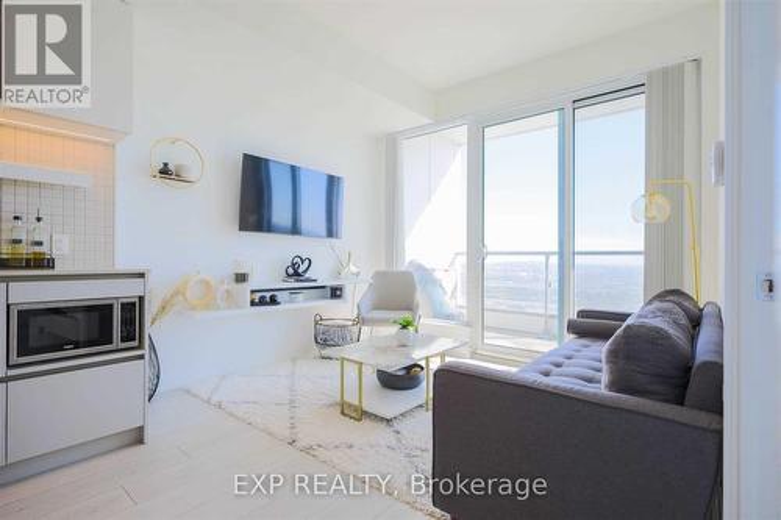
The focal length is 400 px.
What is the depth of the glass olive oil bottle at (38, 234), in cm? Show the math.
Edge pixels: (38, 210), (38, 265)
Real size ≈ 30.4 cm
Size in pixels = 265 − 210 = 55 px
Depth = focal length × real size / size in pixels = 400 × 30.4 / 55 = 221.1 cm
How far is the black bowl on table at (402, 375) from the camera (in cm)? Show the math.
Edge pixels: (376, 378), (424, 370)
Real size ≈ 33.5 cm
Size in pixels = √((424 − 376)² + (378 − 370)²) = 49 px
Depth = focal length × real size / size in pixels = 400 × 33.5 / 49 = 273.5 cm
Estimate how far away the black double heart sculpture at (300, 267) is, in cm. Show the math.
Edge pixels: (285, 266), (311, 266)
Real size ≈ 24.9 cm
Size in pixels = 311 − 285 = 26 px
Depth = focal length × real size / size in pixels = 400 × 24.9 / 26 = 383.1 cm
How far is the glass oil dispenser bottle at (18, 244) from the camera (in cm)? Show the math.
Edge pixels: (17, 214), (17, 267)
Real size ≈ 27.0 cm
Size in pixels = 267 − 214 = 53 px
Depth = focal length × real size / size in pixels = 400 × 27.0 / 53 = 203.8 cm
